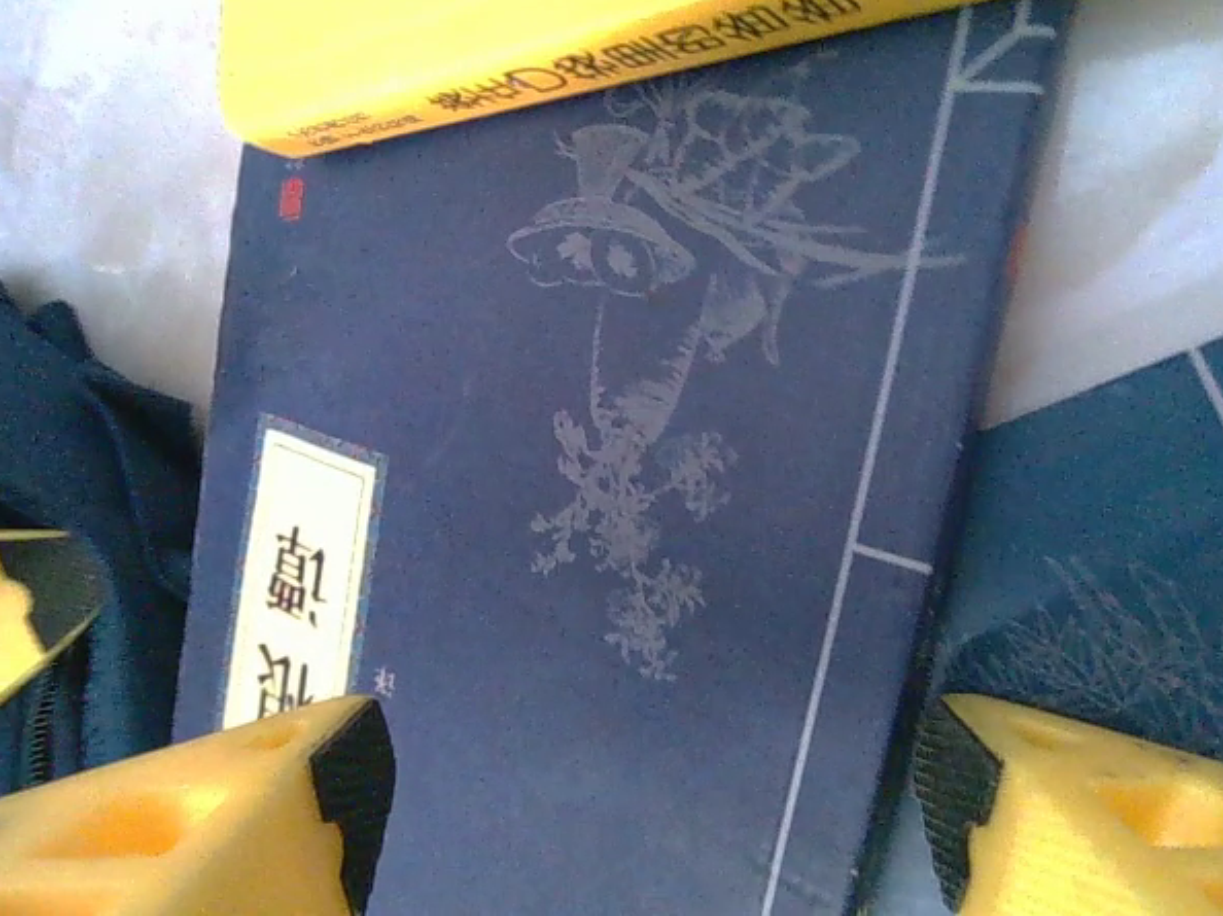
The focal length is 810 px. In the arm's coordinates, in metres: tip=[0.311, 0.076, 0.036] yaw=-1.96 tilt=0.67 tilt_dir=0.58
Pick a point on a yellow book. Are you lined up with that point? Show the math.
Yellow book: at (379, 31)
Spot straight below the gripper: (679, 721)
Gap right in the picture ≈ -0.042 m
Gap up in the picture ≈ 0.087 m
Picture right, in the arm's axes = (cos(yaw), sin(yaw)) = (cos(-1.96), sin(-1.96)) = (-0.379, -0.925)
Picture up, in the arm's axes = (-sin(yaw), cos(yaw)) = (0.925, -0.379)
Move = gap right × picture right + gap up × picture up = -0.042 × (-0.379, -0.925) + 0.087 × (0.925, -0.379) = (0.096, 0.006) m
New position = tip + move = (0.311, 0.076) + (0.096, 0.006) = (0.407, 0.082) m
Length of the move = √(0.096² + 0.006²) = 0.096 m
Lined up (within 0.02 m)? 0.096 ≥ 0.02, so no
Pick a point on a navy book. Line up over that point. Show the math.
Navy book: at (600, 381)
Spot straight below the gripper: (679, 721)
Gap right in the picture ≈ -0.014 m
Gap up in the picture ≈ 0.041 m
Picture right, in the arm's axes = (cos(yaw), sin(yaw)) = (cos(-1.96), sin(-1.96)) = (-0.379, -0.925)
Picture up, in the arm's axes = (-sin(yaw), cos(yaw)) = (0.925, -0.379)
Move = gap right × picture right + gap up × picture up = -0.014 × (-0.379, -0.925) + 0.041 × (0.925, -0.379) = (0.043, -0.003) m
New position = tip + move = (0.311, 0.076) + (0.043, -0.003) = (0.354, 0.073) m
Length of the move = √(0.043² + (-0.003)²) = 0.043 m
Lined up before the move (within 0.02 m)? 0.043 ≥ 0.02, so no
